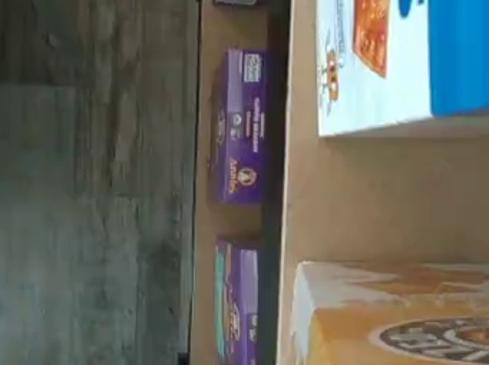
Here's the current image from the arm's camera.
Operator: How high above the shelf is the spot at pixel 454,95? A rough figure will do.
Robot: around 15 cm
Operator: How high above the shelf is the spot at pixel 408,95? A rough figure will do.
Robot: around 12 cm
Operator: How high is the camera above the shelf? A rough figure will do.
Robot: around 32 cm
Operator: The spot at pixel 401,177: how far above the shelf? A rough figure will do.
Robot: around 0 cm
